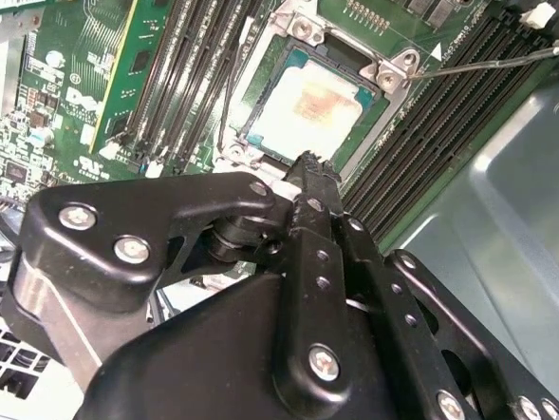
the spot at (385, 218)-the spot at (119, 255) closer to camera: the spot at (119, 255)
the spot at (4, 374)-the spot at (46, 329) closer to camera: the spot at (46, 329)
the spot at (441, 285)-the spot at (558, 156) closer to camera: the spot at (441, 285)
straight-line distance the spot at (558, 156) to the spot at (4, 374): 31.6 cm
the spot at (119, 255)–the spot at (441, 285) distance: 9.4 cm
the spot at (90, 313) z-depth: 6.5 cm
